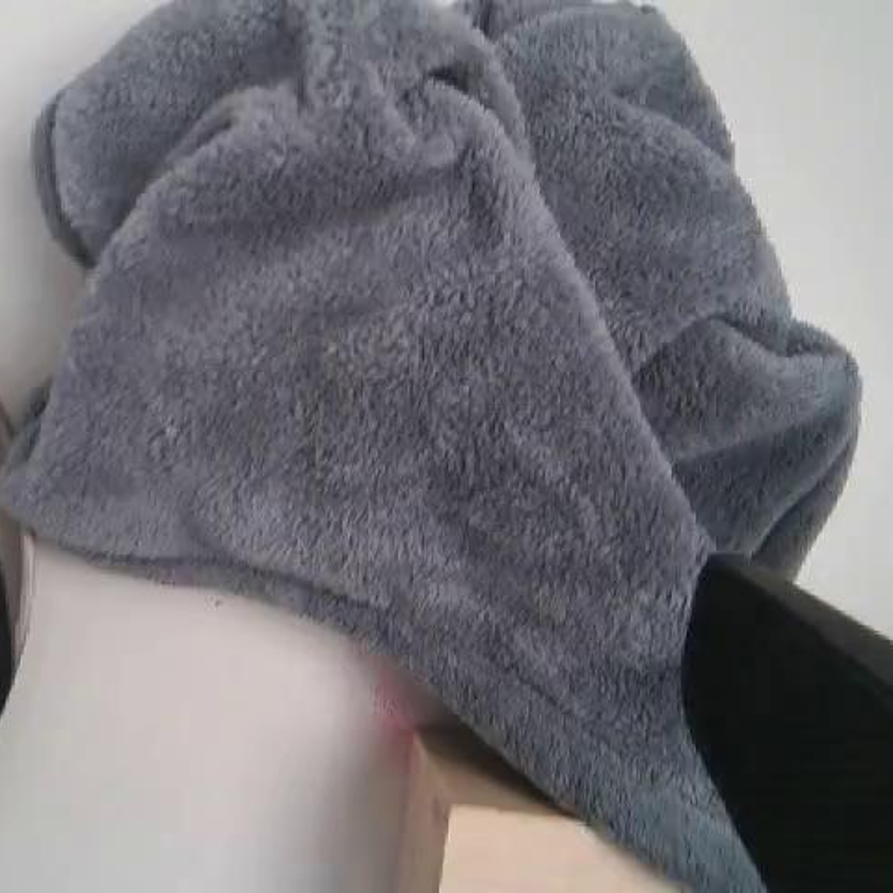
Distance from the claw tips to the towel near column 376, row 317 is estimated at 0.13 m.
The camera is separated from the cube near column 525, row 839 by 0.24 m.
In this image, the cube near column 525, row 839 sits on the gripper's right.
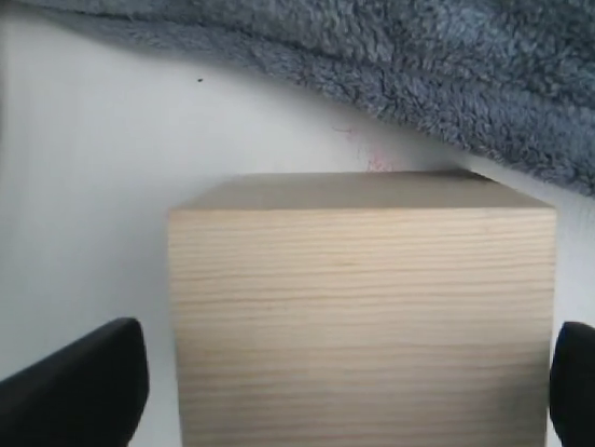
Distance from the claw tips to the towel near column 484, row 77 is estimated at 0.08 m.
The camera is separated from the cube near column 362, row 347 by 0.11 m.
